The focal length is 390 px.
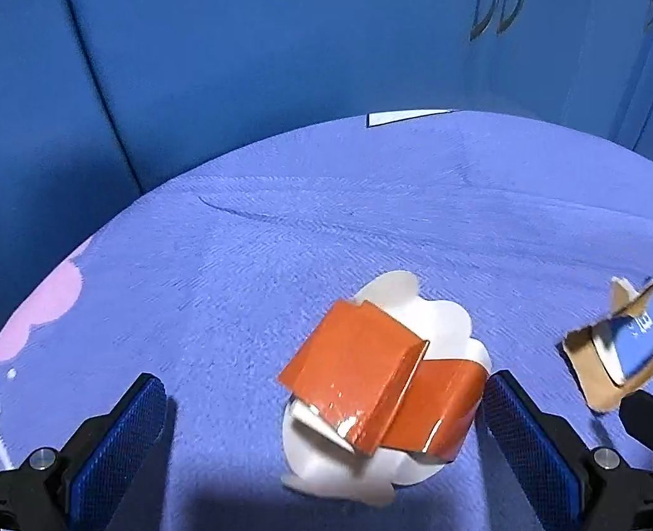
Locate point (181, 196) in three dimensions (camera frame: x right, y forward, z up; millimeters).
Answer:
(-72, 181, 34)

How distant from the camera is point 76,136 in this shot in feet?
0.626

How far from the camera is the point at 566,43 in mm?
444

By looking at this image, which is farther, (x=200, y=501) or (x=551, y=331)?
(x=551, y=331)

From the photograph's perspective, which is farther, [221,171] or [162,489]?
[221,171]

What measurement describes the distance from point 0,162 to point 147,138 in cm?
10.0

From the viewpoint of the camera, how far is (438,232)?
0.537 feet

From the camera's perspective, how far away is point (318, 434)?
0.099 metres

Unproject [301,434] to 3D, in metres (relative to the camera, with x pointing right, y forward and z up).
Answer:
(-0.007, 0.100, -0.047)

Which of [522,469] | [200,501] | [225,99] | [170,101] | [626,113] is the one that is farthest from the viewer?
[626,113]

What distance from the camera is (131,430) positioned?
0.085m

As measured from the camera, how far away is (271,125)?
0.278m

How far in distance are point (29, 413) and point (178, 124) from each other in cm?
19.5

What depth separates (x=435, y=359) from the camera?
10.8 centimetres

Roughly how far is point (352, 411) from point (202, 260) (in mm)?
98

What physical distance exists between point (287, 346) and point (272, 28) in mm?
208

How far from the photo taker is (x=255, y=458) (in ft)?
0.352

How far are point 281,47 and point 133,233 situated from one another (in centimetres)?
16.3

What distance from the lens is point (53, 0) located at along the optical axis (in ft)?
0.421

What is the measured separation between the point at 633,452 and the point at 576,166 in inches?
6.62

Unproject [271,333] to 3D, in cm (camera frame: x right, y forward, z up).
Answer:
(-1.9, 13.5, -2.4)

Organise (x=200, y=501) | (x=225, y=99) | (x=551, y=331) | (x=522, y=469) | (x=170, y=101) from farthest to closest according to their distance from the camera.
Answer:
(x=225, y=99) > (x=170, y=101) > (x=551, y=331) > (x=200, y=501) > (x=522, y=469)
